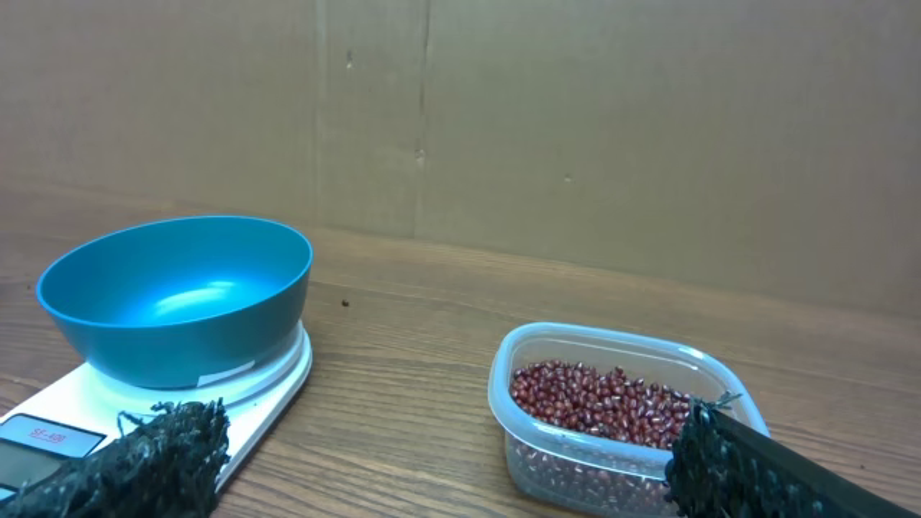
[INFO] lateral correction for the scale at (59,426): left
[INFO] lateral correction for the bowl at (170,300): left
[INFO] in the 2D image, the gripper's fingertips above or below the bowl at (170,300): below
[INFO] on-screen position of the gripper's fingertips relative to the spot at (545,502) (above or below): above
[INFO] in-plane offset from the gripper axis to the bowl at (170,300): left by 233 millimeters, down by 116 millimeters
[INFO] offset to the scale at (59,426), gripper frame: left by 247 millimeters, down by 144 millimeters, forward by 144 millimeters
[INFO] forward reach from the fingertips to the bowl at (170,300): 253 millimeters
